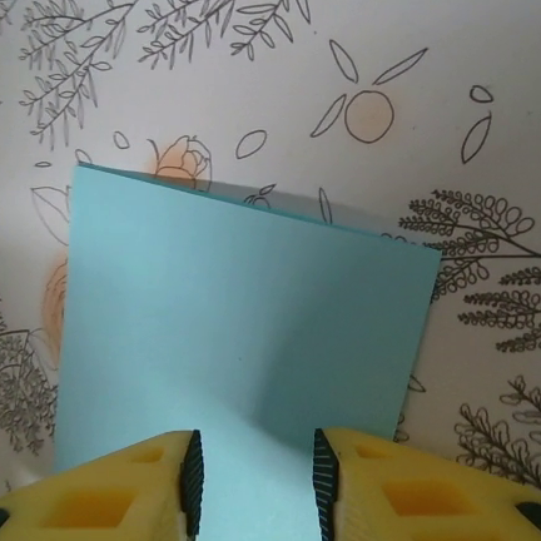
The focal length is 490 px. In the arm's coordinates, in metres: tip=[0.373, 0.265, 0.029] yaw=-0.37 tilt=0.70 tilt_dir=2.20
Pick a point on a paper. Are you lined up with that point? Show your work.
Paper: at (237, 303)
Spot straight below the gripper: (290, 430)
Offset right in the picture ≈ -0.012 m
Offset up in the picture ≈ 0.026 m
Picture right, in the arm's axes = (cos(yaw), sin(yaw)) = (cos(-0.37), sin(-0.37)) = (0.932, -0.362)
Picture up, in the arm's axes = (-sin(yaw), cos(yaw)) = (0.362, 0.932)
Move = offset right × picture right + offset up × picture up = -0.012 × (0.932, -0.362) + 0.026 × (0.362, 0.932) = (-0.002, 0.029) m
Goal = tip + move = (0.373, 0.265) + (-0.002, 0.029) = (0.371, 0.294) m
Length of the move = √((-0.002)² + 0.029²) = 0.029 m
Lined up (within 0.02 m)? 0.029 ≥ 0.02, so no
